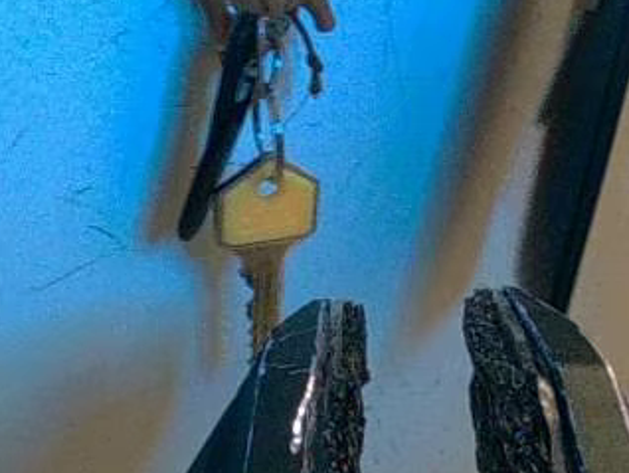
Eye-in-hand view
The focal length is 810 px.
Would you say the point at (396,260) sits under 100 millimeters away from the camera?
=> Nope.
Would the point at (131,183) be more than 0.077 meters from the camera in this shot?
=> Yep.
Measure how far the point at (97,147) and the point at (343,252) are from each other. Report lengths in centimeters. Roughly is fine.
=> Around 8 centimeters.
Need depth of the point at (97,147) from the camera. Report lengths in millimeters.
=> Around 141 millimeters.
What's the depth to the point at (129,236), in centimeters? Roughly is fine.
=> Around 15 centimeters.
